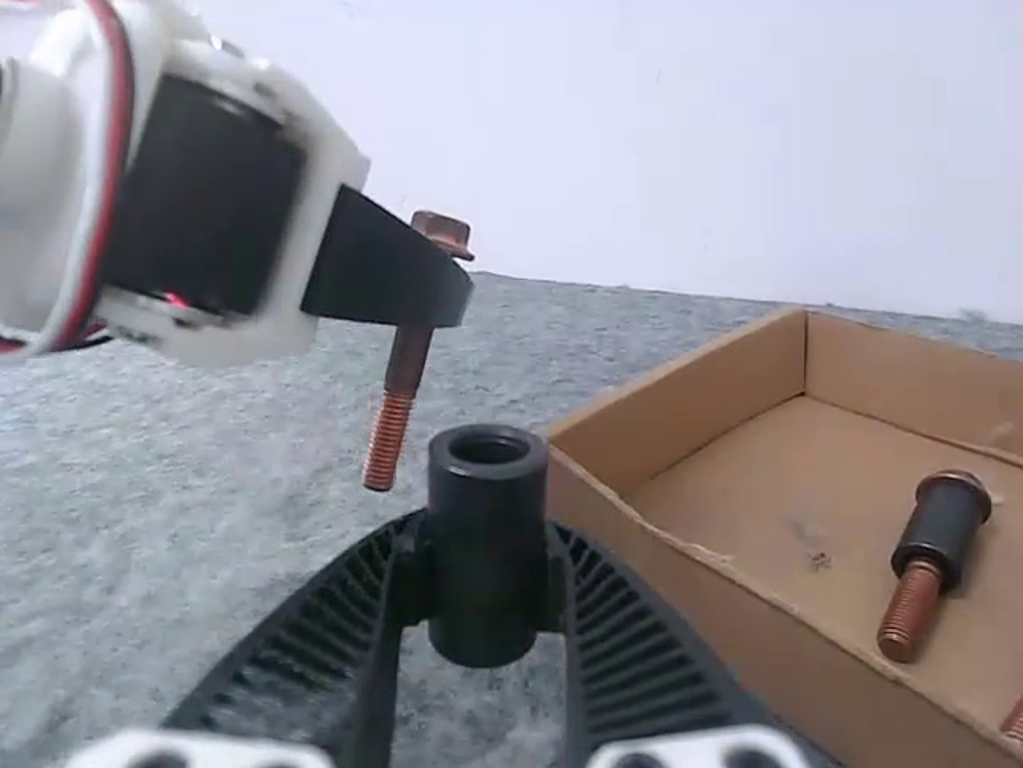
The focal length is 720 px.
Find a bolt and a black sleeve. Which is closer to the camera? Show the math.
Bolt: at (397, 405), depth ≈ 18.8 cm
Black sleeve: at (488, 482), depth ≈ 10.3 cm
Compare the depths: 10.3 < 18.8
Closer: black sleeve
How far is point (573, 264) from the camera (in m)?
0.487
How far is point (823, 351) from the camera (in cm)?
30.0
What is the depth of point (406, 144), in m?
0.511
